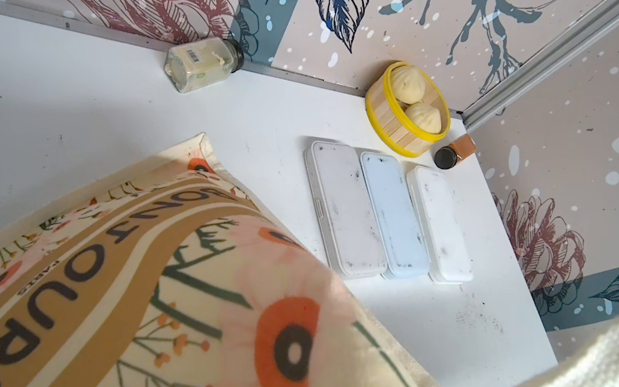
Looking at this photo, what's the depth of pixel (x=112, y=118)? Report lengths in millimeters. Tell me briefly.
About 440 mm from the camera.

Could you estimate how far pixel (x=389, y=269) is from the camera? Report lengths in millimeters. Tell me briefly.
Close to 534 mm.

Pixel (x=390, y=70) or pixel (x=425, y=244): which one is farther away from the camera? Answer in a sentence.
My answer is pixel (x=390, y=70).

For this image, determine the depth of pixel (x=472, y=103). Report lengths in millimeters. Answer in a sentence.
Its depth is about 938 mm.

